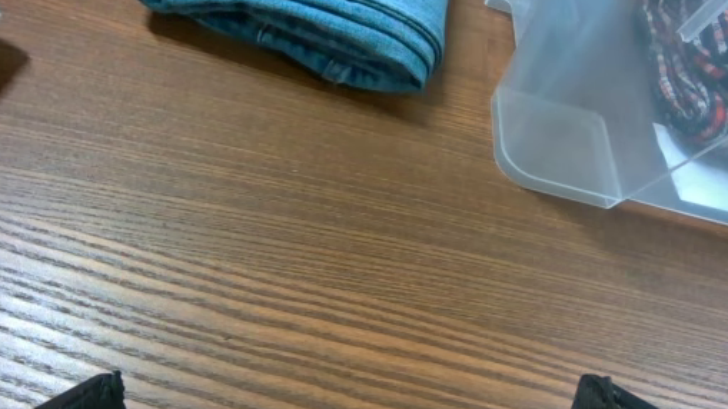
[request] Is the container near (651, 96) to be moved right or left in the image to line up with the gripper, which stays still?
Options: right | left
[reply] left
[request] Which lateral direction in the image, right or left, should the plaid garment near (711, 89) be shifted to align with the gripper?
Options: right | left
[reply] left
